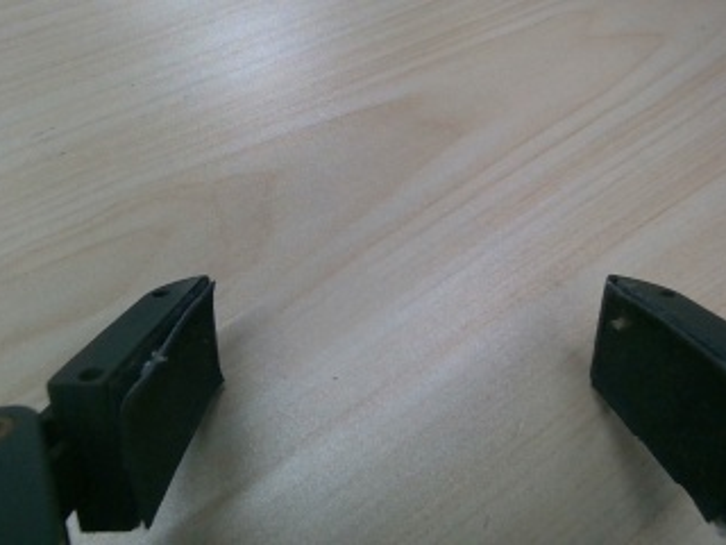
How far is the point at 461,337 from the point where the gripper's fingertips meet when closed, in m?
0.017

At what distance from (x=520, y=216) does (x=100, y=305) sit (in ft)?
0.356

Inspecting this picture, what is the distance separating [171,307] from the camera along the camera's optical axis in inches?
3.11

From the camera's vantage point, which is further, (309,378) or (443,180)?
(443,180)

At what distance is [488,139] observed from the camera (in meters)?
0.143

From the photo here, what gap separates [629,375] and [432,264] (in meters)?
0.053

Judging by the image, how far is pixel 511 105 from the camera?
14.9 centimetres

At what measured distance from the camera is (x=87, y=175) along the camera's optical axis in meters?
0.134

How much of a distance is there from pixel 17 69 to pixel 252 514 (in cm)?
15.2

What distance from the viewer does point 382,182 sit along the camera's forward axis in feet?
0.444

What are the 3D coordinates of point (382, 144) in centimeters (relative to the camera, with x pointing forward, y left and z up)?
(14.1, -0.5, 3.7)

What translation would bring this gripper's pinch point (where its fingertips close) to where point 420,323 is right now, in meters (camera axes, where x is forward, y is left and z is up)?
(0.005, -0.005, -0.005)

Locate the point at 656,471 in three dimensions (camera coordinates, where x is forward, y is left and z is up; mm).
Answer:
(105, -63, -43)

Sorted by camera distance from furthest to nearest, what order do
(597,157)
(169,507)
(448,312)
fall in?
(597,157) → (448,312) → (169,507)

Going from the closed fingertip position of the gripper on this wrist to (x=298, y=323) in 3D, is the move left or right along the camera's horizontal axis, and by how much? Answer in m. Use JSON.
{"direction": "left", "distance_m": 0.024}

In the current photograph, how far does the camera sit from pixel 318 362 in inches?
4.47

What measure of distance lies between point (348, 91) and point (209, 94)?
0.042 meters

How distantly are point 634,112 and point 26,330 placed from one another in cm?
17.6

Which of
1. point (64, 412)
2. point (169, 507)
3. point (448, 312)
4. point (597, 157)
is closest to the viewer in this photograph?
point (64, 412)

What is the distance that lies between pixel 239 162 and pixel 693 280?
0.406 ft

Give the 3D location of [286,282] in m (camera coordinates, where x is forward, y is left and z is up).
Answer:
(0.122, 0.019, -0.003)

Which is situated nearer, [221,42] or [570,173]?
[570,173]

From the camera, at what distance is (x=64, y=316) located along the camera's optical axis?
0.116 meters

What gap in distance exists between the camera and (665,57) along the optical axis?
15.9cm

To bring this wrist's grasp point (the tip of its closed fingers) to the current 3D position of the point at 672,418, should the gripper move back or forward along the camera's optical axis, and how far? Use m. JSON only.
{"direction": "back", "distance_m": 0.038}

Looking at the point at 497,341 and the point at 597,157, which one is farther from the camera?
the point at 597,157

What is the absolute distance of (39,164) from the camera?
0.136 meters
